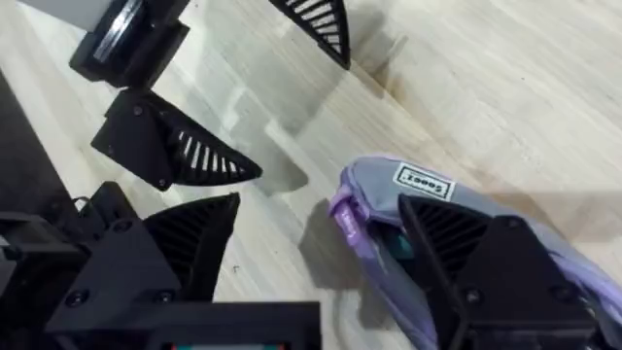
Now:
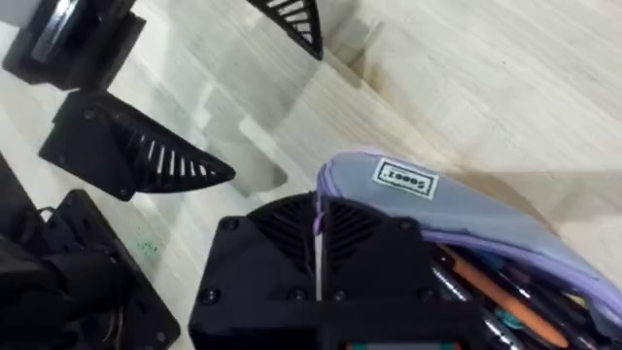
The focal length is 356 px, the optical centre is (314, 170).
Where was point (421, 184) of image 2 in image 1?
[438, 188]
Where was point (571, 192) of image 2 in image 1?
[585, 206]
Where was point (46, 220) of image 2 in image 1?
[79, 209]
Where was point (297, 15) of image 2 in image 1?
[328, 27]
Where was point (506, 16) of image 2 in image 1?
[527, 34]
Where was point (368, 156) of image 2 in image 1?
[388, 160]
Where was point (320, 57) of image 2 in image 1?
[347, 68]
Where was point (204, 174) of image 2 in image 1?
[234, 170]
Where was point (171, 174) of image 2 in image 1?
[204, 169]
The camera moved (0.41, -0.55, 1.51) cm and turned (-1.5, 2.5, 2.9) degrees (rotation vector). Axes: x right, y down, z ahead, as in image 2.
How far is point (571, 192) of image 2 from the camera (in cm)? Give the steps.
Same point in image 1: (585, 206)
Lens distortion: small
With the camera's turn undone = (585, 206) rotated by (1.5, -2.5, -2.9) degrees = (562, 183)
Disparity in x = 562 - 571 = -9 px, too small to triangulate
Depth ≈ 24.4 cm
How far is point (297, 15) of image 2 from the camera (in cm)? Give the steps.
Same point in image 1: (328, 27)
Lens distortion: small
With the camera's turn undone = (328, 27) rotated by (1.5, -2.5, -2.9) degrees = (305, 16)
Disparity in x = 305 - 297 = 8 px, too small to triangulate
Depth ≈ 21.4 cm
